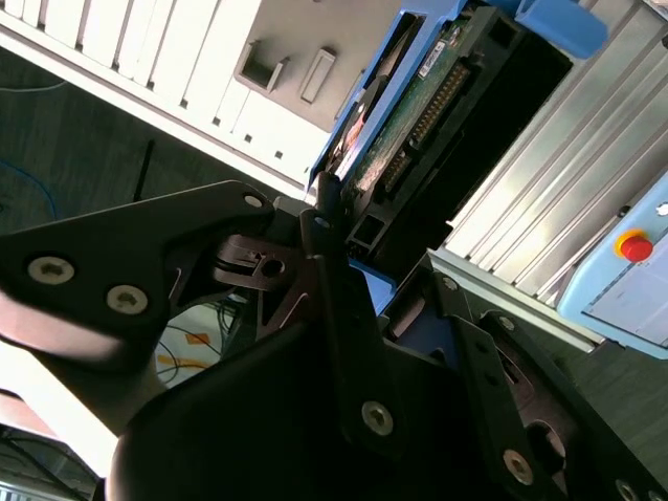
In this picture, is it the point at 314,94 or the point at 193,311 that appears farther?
the point at 193,311

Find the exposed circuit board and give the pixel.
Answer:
[401, 124]

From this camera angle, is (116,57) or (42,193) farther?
(42,193)

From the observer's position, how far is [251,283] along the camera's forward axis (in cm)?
11.6

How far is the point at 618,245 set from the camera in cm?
48.2

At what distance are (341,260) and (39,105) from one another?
156.9 cm

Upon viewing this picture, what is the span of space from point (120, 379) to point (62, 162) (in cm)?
160.9

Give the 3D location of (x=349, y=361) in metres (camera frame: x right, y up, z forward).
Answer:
(0.003, -0.020, 0.077)

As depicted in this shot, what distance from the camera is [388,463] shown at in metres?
0.065

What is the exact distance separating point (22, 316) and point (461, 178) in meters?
0.107

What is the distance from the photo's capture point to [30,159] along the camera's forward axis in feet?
4.520

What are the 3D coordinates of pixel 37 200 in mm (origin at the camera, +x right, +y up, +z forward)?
(-1055, 177, 1453)

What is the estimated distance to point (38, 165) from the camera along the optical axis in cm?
138.5

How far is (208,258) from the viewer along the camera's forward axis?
106 mm

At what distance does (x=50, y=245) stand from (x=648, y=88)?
555 millimetres

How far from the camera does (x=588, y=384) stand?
181.7cm

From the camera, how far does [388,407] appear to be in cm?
7.2

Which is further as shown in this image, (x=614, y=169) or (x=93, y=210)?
(x=93, y=210)
